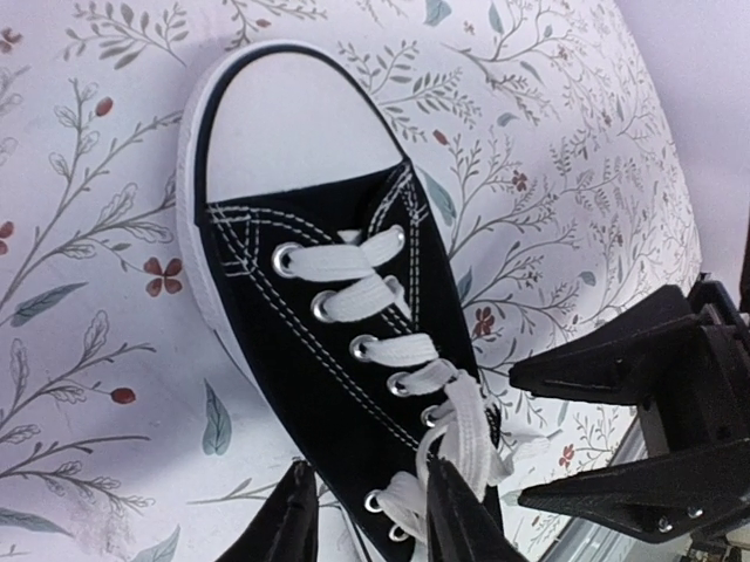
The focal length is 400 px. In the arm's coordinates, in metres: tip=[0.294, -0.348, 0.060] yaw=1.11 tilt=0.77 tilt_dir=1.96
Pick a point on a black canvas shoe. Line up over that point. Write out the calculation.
Black canvas shoe: pixel (341, 388)
Spot straight below the gripper: (331, 452)
Gap right in the picture ≈ 0.002 m
Gap up in the picture ≈ 0.020 m
Picture right, in the arm's axes = (cos(yaw), sin(yaw)) = (cos(1.11), sin(1.11)) = (0.445, 0.896)
Picture up, in the arm's axes = (-sin(yaw), cos(yaw)) = (-0.896, 0.445)
Move = gap right × picture right + gap up × picture up = 0.002 × (0.445, 0.896) + 0.020 × (-0.896, 0.445) = (-0.017, 0.011) m
Target = tip + move = (0.294, -0.348) + (-0.017, 0.011) = (0.277, -0.337) m
Distance to move = √((-0.017)² + 0.011²) = 0.02025 m
Lined up before moving (within 0.02 m)? 0.02025 ≥ 0.02, so no
